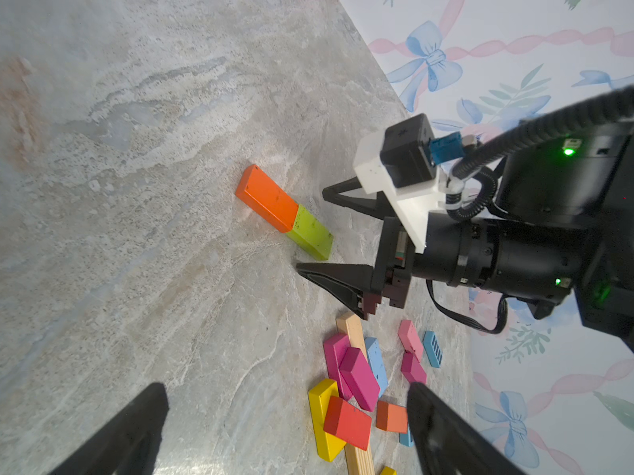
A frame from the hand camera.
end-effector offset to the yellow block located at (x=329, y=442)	Right: 1.6 inches, down: 7.3 inches, forward: 3.2 inches.
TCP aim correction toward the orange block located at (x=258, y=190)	Left: 1.0 inches, up: 0.8 inches.
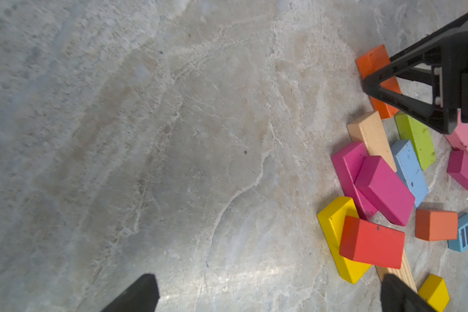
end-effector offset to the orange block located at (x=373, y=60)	Right: 3.7 inches, up: 2.2 inches, forward: 6.5 inches.
